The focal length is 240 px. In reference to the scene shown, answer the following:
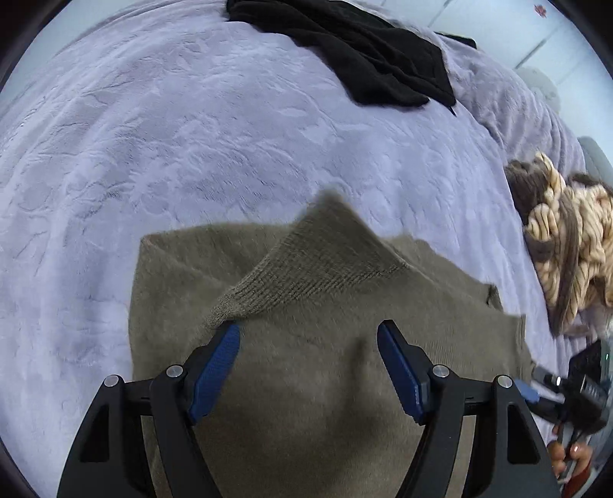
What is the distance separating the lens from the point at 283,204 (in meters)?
0.167

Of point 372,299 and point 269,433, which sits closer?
point 269,433

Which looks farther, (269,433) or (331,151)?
(331,151)

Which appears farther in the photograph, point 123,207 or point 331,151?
point 331,151

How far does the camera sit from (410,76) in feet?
1.001

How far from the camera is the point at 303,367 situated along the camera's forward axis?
0.400 ft

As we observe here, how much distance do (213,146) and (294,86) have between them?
0.428 feet

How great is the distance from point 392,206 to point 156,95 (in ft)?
0.826

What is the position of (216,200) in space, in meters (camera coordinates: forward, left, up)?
(0.152, 0.063, 0.041)

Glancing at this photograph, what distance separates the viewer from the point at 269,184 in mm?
168

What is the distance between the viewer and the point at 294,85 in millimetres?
214

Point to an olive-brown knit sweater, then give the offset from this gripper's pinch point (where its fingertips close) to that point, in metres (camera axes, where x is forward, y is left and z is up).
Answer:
(306, 367), offset (-0.008, 0.000, -0.026)

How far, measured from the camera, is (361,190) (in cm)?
19.3

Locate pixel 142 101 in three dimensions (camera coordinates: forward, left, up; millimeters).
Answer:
(143, 155, 149)

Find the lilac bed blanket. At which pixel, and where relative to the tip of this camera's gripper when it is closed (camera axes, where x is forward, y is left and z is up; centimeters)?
(191, 153), offset (2.2, 8.9, 11.6)

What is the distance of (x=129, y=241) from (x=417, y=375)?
6.83 inches

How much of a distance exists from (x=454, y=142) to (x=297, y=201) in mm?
327

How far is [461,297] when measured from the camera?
0.592 feet

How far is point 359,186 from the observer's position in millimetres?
194

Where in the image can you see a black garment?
[367,57]
